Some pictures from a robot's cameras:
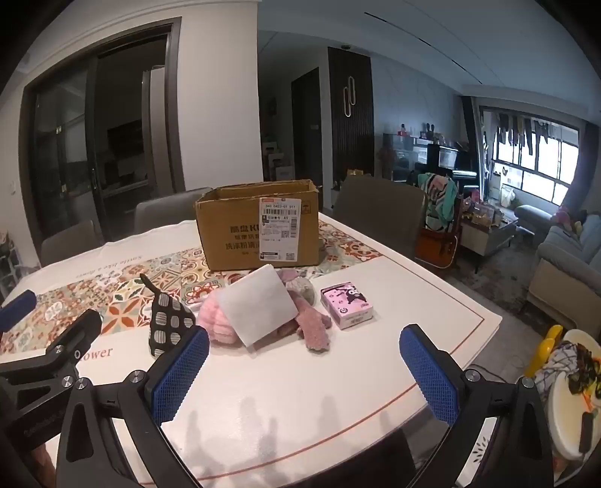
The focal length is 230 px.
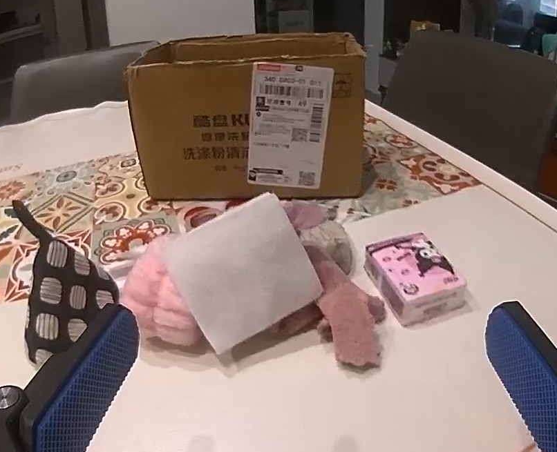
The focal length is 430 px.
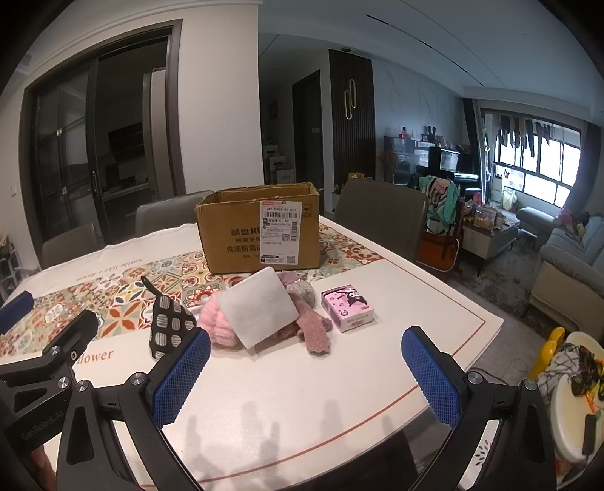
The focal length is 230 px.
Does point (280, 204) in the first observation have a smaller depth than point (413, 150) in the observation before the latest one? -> yes
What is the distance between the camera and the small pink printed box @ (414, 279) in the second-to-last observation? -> 28.9 cm
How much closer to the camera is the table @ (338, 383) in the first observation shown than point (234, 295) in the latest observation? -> 3.7 cm
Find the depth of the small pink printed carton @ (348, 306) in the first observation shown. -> 30.9 cm
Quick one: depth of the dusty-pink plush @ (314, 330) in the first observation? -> 27.5 cm
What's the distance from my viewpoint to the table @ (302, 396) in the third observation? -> 22.1 cm
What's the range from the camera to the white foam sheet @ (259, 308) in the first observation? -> 27.0 cm
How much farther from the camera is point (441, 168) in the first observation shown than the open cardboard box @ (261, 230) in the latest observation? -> 267.7 cm
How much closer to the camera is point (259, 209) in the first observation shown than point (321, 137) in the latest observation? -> 237.4 cm
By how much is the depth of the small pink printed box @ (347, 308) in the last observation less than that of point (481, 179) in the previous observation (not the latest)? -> 14.1 cm
